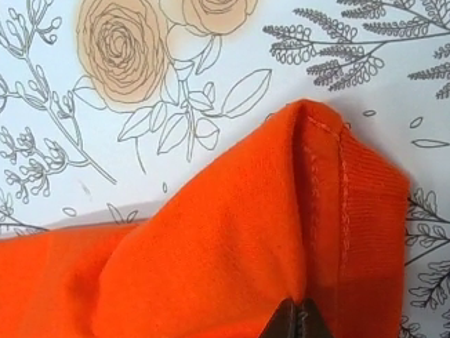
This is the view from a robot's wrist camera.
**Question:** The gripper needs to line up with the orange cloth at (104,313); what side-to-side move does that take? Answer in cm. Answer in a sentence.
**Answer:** The sideways correction needed to align the end effector with the orange cloth at (104,313) is 6.6 centimetres left.

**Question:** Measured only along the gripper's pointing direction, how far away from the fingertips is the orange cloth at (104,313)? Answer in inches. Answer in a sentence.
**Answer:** The forward distance from the fingertips along the gripper's pointing direction to the orange cloth at (104,313) is 0.7 inches.

